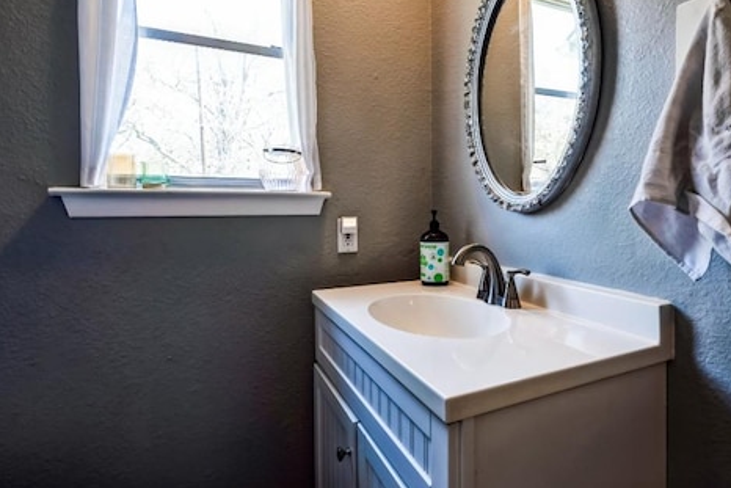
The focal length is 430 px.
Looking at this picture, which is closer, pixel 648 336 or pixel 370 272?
pixel 648 336

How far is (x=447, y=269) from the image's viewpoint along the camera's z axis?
1.34 metres

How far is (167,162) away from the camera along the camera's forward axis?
1.25m

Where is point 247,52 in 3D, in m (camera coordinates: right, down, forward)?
(-0.35, -0.57, 1.29)

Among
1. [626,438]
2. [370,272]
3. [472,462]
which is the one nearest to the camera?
[472,462]

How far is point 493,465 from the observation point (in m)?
0.62

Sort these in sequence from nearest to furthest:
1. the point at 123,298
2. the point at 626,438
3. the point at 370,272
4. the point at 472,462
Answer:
the point at 472,462 → the point at 626,438 → the point at 123,298 → the point at 370,272

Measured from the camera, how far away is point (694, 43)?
581 millimetres

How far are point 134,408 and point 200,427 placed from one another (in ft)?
0.59

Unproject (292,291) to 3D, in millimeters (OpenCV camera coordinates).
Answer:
(-215, 139, 1366)

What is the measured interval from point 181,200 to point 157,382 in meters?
0.50

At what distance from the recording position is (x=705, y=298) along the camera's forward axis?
680mm

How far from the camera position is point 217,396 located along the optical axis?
132cm

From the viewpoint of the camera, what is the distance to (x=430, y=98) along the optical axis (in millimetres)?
1463

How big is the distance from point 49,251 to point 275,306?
57 centimetres

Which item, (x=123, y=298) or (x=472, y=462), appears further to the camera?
(x=123, y=298)

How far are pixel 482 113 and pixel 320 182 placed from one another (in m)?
0.53

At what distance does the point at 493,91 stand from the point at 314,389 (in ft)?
3.42

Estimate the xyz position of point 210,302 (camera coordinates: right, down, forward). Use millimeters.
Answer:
(-428, 158, 1290)

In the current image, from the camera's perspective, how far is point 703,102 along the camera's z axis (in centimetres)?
56

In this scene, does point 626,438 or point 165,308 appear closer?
point 626,438

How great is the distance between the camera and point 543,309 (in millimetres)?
992

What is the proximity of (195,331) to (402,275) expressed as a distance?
65cm
